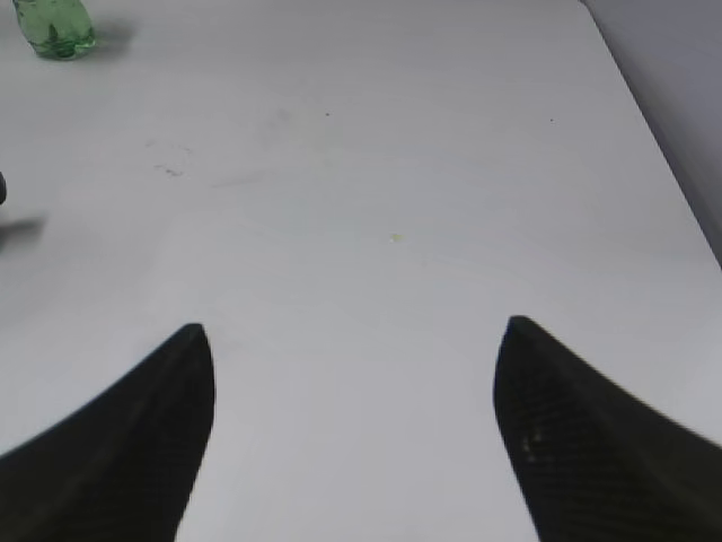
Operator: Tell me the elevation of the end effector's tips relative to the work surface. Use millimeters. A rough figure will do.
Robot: I'd estimate 200 millimetres.
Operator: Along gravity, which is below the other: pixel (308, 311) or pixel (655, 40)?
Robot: It's pixel (308, 311).
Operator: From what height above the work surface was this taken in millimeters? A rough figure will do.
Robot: It's 311 millimetres up.
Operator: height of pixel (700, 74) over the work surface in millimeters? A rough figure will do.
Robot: It's 34 millimetres up.
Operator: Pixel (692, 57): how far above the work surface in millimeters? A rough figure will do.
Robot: It's 37 millimetres up.
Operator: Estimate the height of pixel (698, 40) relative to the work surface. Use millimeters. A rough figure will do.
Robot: Its height is 51 millimetres.
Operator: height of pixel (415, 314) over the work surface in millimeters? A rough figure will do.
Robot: Its height is 0 millimetres.
